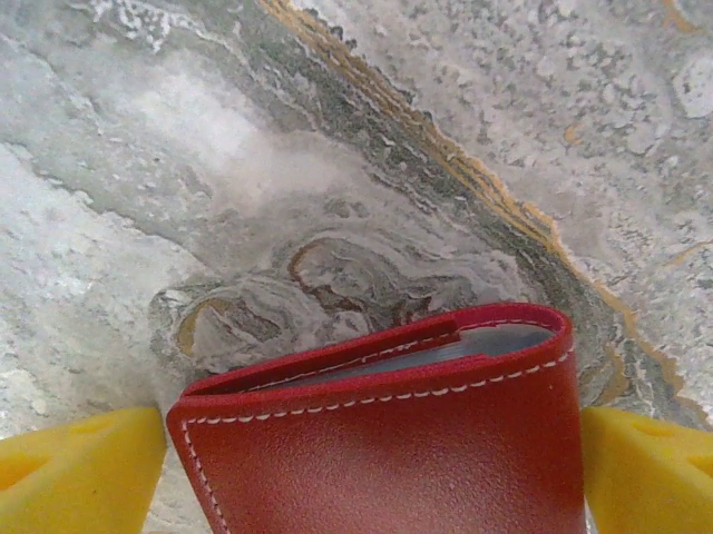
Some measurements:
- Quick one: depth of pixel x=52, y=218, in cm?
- Close to 7.7 centimetres.
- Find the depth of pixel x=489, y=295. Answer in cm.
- Roughly 8.8 centimetres.
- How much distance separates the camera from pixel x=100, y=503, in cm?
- It's roughly 7.3 centimetres from the lens.
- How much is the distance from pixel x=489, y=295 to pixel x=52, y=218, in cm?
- About 8.3 centimetres.
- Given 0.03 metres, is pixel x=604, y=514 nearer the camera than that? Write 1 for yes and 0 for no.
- 0
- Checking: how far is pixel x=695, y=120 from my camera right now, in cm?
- Looks like 7.8 centimetres.
